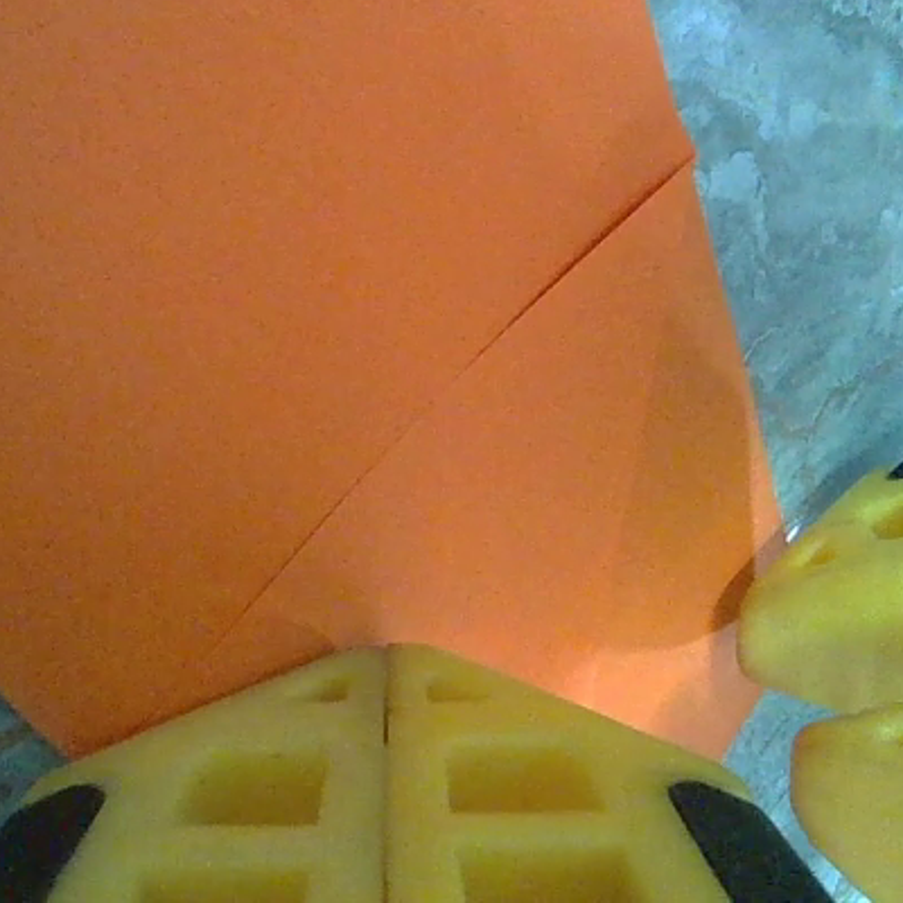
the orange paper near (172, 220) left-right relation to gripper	left
